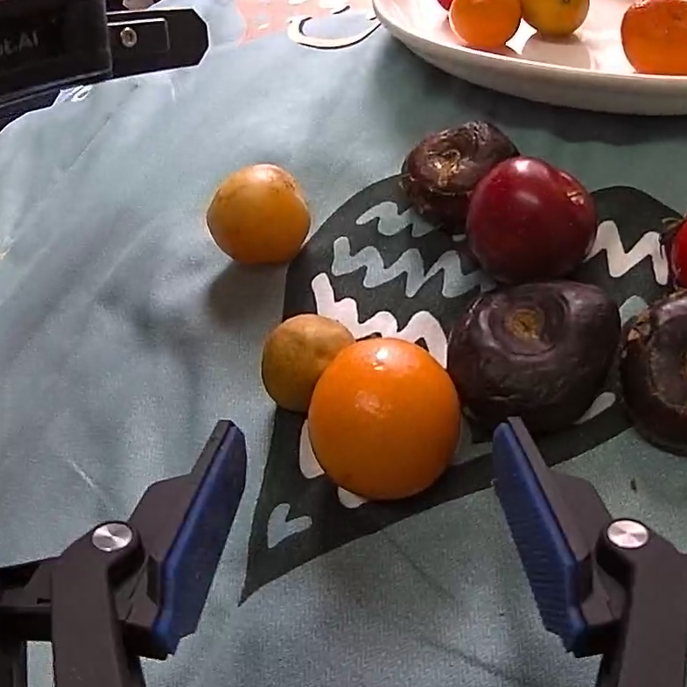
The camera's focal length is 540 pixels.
[request] Pushing the white oval plate seen at x=598, y=87 leftward: does that bring it nearer the image centre?
A. yes
B. no
[reply] A. yes
[request] Does the white oval plate seen at x=598, y=87 come before or after the image centre in a right-to-left scan?
A. before
B. after
[reply] A. before
[request] If a divider is placed between the yellow fruit seen at x=257, y=212 and the dark red fruit seen at x=528, y=219, on which side of it in the image does the dark red fruit seen at x=528, y=219 end up, right or left?
A. left
B. right
[reply] B. right
[request] If crop_x is updated from the yellow fruit seen at x=257, y=212's center x to the dark red fruit seen at x=528, y=219's center x, does the crop move toward the left or right?
A. left
B. right
[reply] B. right
